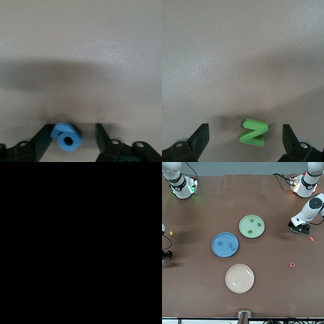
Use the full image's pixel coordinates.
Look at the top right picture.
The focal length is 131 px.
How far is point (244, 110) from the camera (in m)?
0.17
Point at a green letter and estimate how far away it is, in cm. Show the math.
Pixel: (254, 132)
Edges: (251, 144), (256, 120)
Apparent span = √((256 - 251)² + (144 - 120)²) = 25 px
True span ≈ 3.2 cm
Distance from the camera = focal length × true span / apparent span = 131 × 3.2 / 25 = 16.8 cm
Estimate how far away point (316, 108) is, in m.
0.17
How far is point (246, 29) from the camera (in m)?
0.15
